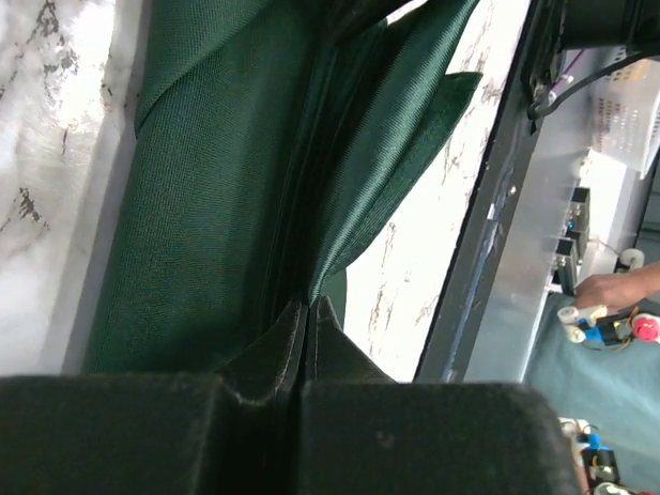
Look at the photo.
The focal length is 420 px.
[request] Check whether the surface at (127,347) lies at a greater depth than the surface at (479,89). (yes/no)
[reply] no
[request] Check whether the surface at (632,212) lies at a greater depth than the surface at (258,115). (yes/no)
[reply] yes
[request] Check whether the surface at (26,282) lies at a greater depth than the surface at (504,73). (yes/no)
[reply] no
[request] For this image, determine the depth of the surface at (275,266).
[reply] Roughly 6.2 inches.
